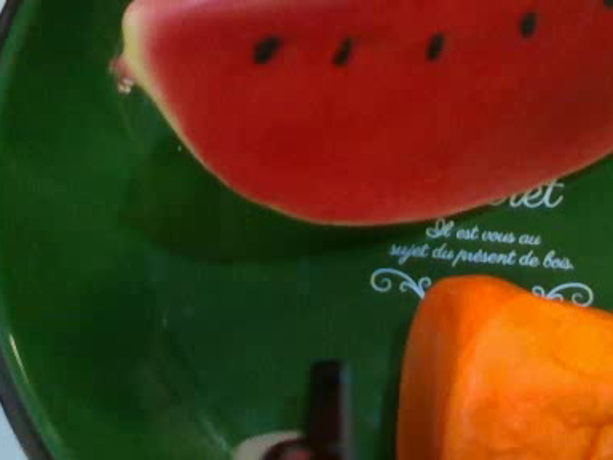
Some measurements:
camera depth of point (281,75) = 17.5 centimetres.
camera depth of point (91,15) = 23.1 centimetres.
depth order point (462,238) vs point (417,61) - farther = Point (462,238).
